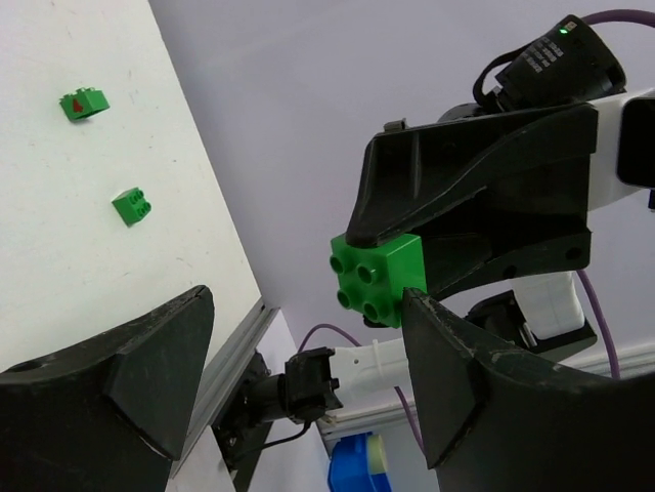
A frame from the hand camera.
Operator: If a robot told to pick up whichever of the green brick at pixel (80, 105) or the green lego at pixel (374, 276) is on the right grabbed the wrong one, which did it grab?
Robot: the green brick
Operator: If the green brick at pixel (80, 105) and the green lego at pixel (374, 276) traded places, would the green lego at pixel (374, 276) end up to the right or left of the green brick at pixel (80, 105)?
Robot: left
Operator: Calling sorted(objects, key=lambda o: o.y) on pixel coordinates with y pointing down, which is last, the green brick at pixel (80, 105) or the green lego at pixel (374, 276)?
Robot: the green lego
